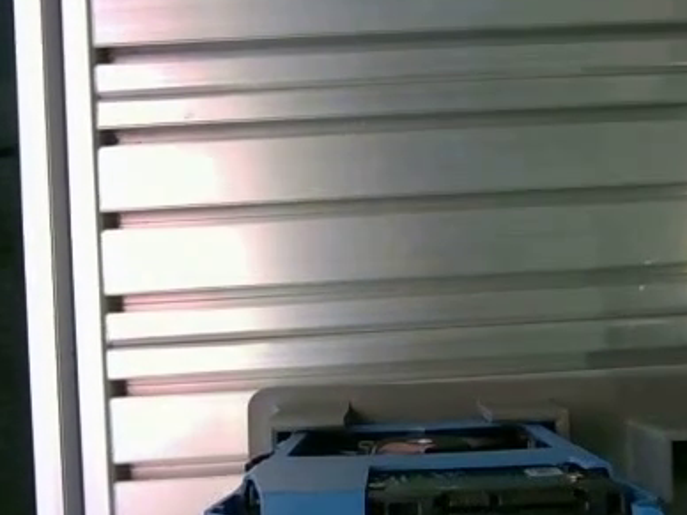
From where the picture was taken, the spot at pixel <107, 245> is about 0.345 m away.
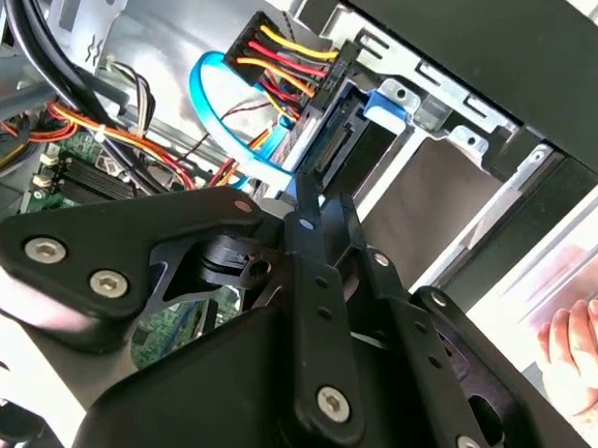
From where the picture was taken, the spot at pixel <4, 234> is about 0.068 m away.
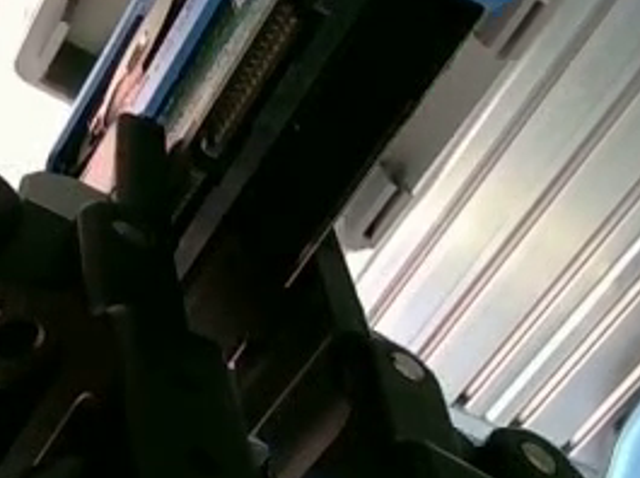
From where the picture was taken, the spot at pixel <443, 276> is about 0.542 m away.
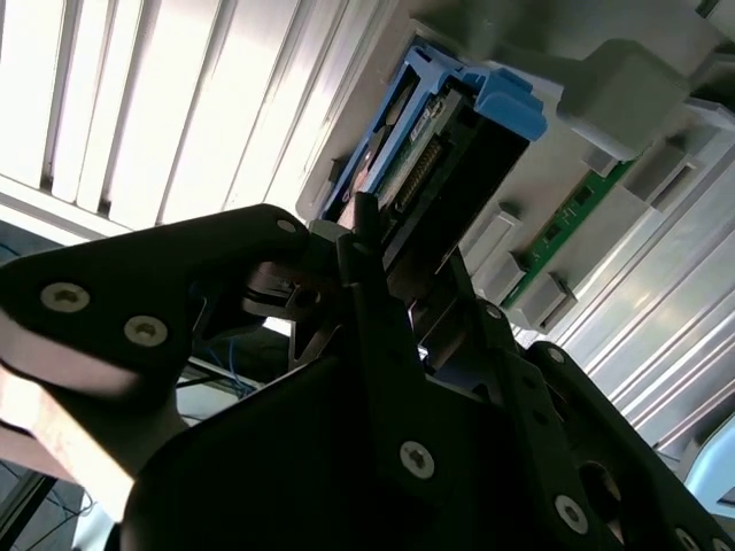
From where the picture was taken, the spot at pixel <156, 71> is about 0.272 m away.
